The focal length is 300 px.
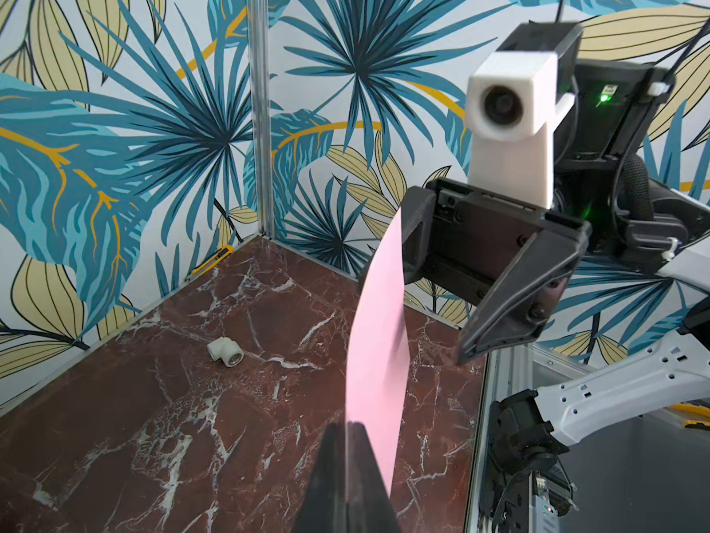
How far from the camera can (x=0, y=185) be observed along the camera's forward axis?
397 millimetres

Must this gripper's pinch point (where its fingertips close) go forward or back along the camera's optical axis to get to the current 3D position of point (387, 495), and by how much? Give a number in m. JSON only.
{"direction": "back", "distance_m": 0.030}

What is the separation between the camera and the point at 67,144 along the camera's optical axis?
44.9cm

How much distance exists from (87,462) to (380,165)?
0.741 m

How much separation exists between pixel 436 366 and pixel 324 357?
25.2 centimetres

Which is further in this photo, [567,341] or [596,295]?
[567,341]

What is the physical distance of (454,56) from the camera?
21.68 inches

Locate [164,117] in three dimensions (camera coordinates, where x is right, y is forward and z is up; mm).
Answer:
(-378, 571, 276)

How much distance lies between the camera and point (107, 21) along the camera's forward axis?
442mm

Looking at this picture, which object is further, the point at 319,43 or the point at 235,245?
the point at 235,245

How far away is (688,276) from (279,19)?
79.8 cm

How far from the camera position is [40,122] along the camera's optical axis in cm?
41.2

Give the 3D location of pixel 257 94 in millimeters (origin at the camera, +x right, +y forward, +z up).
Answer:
(-250, 746, 409)

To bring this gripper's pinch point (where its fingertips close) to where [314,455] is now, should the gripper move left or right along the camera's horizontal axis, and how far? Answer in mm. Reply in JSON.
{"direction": "left", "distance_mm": 66}

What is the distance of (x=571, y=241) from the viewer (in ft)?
0.517

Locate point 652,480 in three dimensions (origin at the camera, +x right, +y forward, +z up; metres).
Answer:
(0.537, 0.559, -0.363)

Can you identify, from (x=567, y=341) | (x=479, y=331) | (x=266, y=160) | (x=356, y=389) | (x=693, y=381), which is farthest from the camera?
(x=266, y=160)

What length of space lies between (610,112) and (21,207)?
0.703 meters

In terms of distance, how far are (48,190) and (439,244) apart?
597 mm

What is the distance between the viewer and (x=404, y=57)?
0.585m

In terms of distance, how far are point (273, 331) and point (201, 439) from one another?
234 mm

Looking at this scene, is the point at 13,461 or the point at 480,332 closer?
the point at 480,332

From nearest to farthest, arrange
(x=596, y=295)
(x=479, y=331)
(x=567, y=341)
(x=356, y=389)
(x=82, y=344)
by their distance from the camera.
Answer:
(x=356, y=389)
(x=479, y=331)
(x=82, y=344)
(x=596, y=295)
(x=567, y=341)

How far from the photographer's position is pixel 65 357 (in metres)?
0.549

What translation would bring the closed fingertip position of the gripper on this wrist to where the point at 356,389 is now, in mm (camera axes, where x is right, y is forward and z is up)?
(4, 18, 6)

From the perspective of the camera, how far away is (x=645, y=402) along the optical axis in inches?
15.05

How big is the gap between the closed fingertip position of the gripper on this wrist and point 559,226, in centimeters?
15.0
